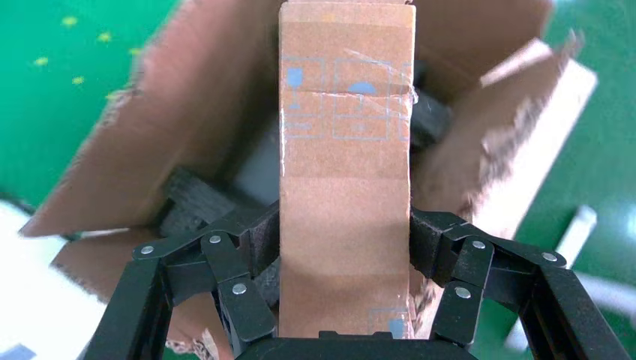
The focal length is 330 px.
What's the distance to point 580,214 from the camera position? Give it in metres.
Maybe 0.489 metres.
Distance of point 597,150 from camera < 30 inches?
yes
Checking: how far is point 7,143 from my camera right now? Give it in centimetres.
45.4 centimetres.
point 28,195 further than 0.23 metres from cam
yes
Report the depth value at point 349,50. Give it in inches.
Around 4.9 inches.
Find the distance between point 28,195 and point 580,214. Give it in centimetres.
roughly 80.6 centimetres
